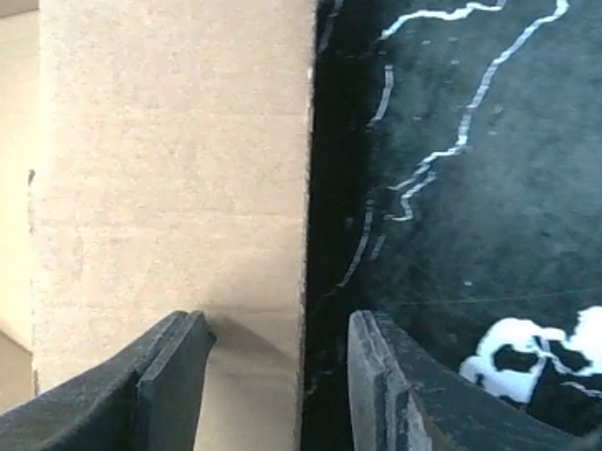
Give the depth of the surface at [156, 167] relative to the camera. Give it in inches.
Depth: 5.7 in.
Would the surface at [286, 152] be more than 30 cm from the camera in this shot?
no
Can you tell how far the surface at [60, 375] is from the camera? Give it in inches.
5.9 in or so.
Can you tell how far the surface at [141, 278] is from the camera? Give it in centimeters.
Its depth is about 14.8 cm.
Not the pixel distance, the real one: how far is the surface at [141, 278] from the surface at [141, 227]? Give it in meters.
Best guess: 0.012 m.
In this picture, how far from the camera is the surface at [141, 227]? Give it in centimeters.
The depth is 14.7 cm.
